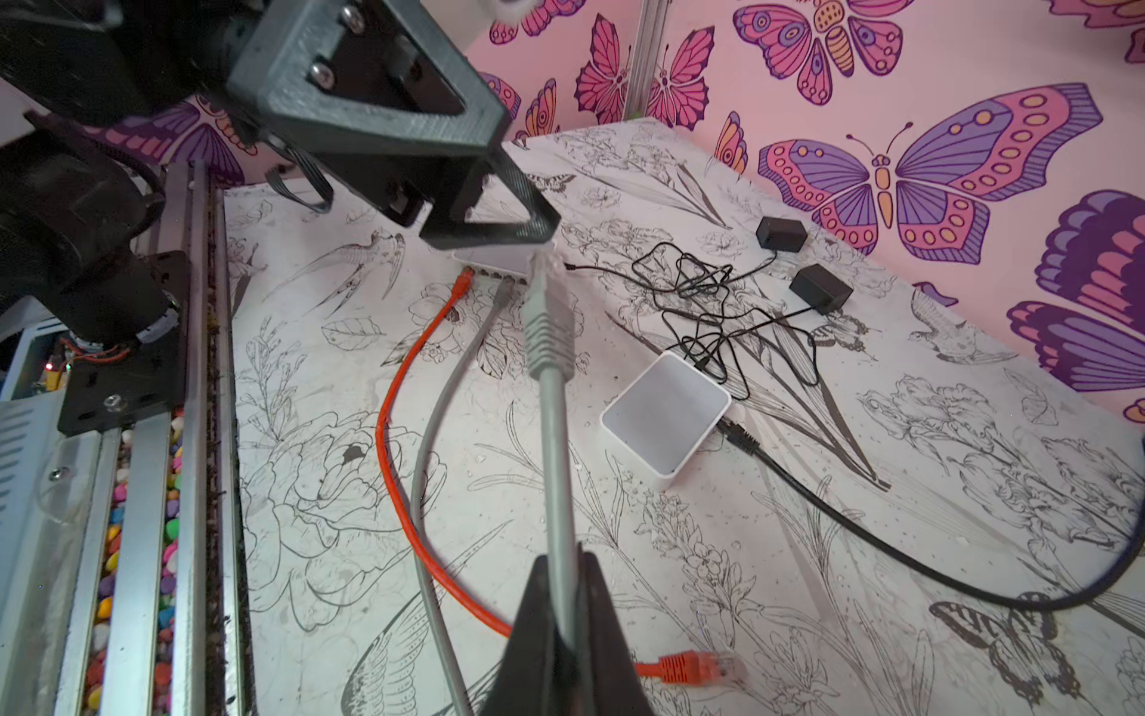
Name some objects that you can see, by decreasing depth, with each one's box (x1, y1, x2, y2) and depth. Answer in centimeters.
1. black power adapter: [756, 217, 807, 252]; 50.3 cm
2. black power adapter: [790, 264, 853, 314]; 44.2 cm
3. thin black cable: [565, 242, 821, 401]; 40.2 cm
4. white square box: [600, 352, 732, 490]; 32.0 cm

